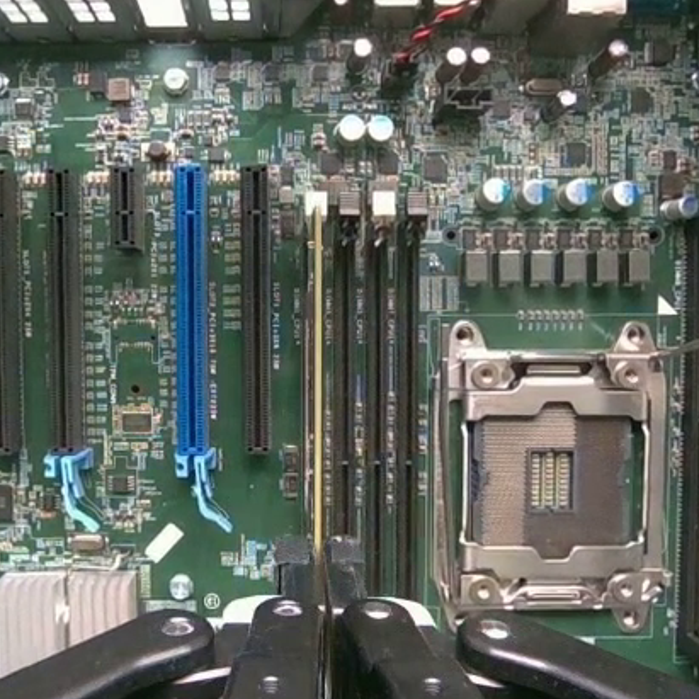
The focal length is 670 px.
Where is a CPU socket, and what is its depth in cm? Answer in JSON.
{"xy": [550, 470], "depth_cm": 21.6}
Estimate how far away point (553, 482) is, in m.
0.217
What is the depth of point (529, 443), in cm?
21.5
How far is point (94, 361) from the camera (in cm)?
21.8
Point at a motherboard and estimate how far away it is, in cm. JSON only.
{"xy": [284, 291], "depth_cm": 21.7}
